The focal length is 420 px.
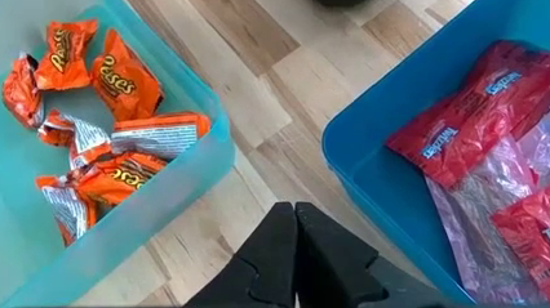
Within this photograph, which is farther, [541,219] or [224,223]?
[224,223]

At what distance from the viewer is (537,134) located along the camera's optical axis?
0.255 metres

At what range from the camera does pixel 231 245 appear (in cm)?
27.9

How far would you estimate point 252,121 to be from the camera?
12.34 inches

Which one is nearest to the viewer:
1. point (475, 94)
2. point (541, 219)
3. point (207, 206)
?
point (541, 219)

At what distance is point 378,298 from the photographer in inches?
2.41

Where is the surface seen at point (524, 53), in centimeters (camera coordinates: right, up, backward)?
(16.2, 6.6, -27.6)

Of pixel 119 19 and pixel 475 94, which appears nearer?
pixel 475 94

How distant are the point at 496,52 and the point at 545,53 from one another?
28 mm

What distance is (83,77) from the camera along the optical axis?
0.340 meters

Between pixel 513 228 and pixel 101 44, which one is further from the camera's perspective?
pixel 101 44

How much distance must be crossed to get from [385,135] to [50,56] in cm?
28.0

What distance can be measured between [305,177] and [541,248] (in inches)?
5.52

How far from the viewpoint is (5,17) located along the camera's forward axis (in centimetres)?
35.8

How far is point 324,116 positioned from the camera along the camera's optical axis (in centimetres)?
30.4

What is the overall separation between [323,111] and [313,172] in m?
0.047

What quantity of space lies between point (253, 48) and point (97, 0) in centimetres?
17.1

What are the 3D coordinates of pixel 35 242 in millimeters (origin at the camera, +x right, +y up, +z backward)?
(-181, -67, -308)

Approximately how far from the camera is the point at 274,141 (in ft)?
0.998

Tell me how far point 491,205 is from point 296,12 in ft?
0.683

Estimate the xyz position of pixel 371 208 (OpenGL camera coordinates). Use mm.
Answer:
(49, -28, -218)

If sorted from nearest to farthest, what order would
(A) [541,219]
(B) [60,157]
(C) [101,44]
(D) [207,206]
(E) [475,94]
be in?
(A) [541,219]
(E) [475,94]
(D) [207,206]
(B) [60,157]
(C) [101,44]

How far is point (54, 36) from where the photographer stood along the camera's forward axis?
35.2cm
